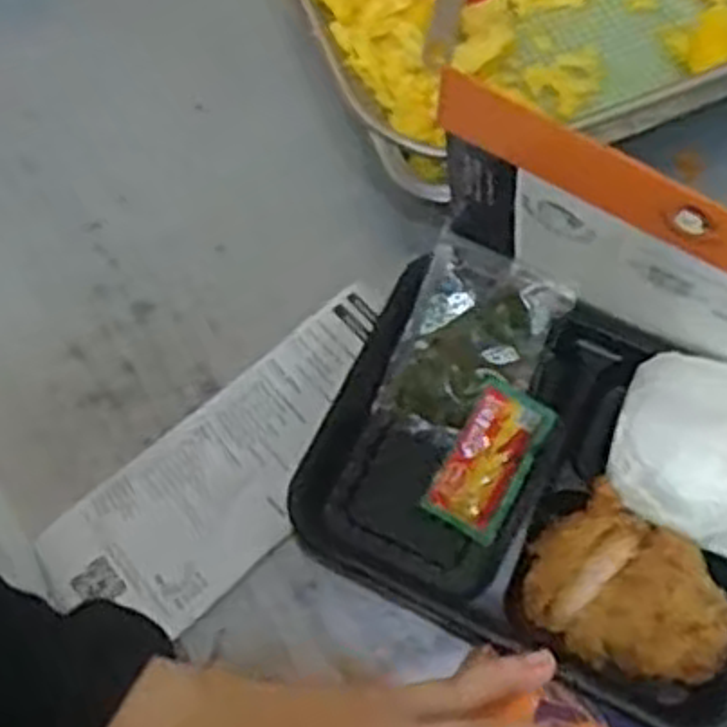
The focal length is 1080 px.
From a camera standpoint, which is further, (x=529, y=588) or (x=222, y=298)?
(x=222, y=298)

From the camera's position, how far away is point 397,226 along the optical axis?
604 millimetres

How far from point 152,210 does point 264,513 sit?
0.187 metres

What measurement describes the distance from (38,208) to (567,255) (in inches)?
11.83

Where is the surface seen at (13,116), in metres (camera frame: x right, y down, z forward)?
(-0.213, -0.150, 0.636)

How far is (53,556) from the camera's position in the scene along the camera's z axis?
0.518m

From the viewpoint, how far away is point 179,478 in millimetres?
550

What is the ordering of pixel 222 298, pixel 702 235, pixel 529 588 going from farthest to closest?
pixel 222 298 → pixel 529 588 → pixel 702 235

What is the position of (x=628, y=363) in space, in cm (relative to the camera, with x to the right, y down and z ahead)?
(13.1, -0.1, 54.4)

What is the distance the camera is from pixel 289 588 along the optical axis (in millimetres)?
541

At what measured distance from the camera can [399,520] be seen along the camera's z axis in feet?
1.801

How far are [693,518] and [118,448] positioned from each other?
279 mm

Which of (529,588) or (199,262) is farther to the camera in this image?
(199,262)

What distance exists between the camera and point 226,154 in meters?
0.628

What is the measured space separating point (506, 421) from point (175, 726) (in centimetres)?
21.9

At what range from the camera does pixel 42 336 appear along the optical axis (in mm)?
590

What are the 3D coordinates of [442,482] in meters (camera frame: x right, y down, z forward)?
(0.038, 0.056, 0.541)

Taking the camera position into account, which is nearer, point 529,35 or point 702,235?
point 702,235

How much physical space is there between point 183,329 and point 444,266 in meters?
0.146

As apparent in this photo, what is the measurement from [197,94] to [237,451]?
225mm

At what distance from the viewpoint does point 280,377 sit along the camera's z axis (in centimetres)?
56.9

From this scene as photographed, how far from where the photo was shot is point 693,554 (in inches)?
19.79

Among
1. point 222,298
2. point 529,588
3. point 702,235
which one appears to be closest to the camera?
point 702,235
